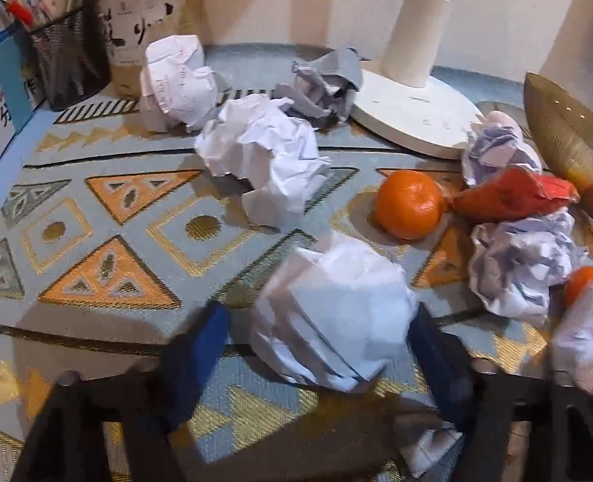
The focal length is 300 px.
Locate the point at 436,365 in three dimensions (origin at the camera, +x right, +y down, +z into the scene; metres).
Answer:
(0.041, 0.038, 0.077)

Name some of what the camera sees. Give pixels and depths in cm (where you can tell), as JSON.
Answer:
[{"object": "patterned tablecloth", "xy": [123, 214], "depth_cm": 15.1}, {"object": "red wrapper", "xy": [512, 194], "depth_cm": 11.6}, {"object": "white paper ball", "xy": [332, 314], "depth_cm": 8.6}, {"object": "mesh pen cup", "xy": [68, 52]}, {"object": "brown pen box", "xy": [152, 19], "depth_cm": 16.3}]

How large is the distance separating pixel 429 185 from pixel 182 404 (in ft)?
0.477

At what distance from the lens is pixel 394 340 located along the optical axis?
9.0 cm

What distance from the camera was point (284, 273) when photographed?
96mm

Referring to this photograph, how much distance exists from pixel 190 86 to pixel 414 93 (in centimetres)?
19.8

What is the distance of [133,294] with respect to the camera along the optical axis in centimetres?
12.6

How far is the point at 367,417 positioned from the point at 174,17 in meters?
0.286

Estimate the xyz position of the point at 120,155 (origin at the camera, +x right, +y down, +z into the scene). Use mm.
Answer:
(-126, -58, 178)

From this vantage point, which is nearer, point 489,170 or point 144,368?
point 144,368

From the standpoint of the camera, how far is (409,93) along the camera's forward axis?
23.8 centimetres

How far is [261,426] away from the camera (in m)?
0.101

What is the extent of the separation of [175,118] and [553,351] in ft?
0.940

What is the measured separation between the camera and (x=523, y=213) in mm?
117

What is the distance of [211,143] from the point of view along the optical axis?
0.486 ft

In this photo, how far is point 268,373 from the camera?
0.374 ft

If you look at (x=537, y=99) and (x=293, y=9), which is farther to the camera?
(x=293, y=9)

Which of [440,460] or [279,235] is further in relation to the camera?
[279,235]
